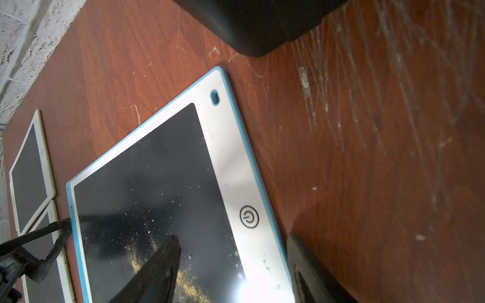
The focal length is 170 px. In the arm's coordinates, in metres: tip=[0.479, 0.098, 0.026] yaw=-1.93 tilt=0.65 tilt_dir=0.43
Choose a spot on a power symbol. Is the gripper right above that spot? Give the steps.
Power symbol: at (249, 216)
Where the gripper would land: (246, 235)
Offset right in the picture ≈ 0.002 m
Offset up in the picture ≈ 0.011 m
Picture right, in the arm's axes = (cos(yaw), sin(yaw)) = (cos(-1.93), sin(-1.93)) = (-0.352, -0.936)
Picture up, in the arm's axes = (-sin(yaw), cos(yaw)) = (0.936, -0.352)
Move = offset right * picture right + offset up * picture up = 0.002 * (-0.352, -0.936) + 0.011 * (0.936, -0.352) = (0.010, -0.006) m
New position = tip + move = (0.479, 0.098) + (0.010, -0.006) = (0.489, 0.092) m
Length of the move = sqrt(0.010^2 + (-0.006)^2) = 0.012 m
Lined up (within 0.02 m)? 0.012 < 0.02, so yes
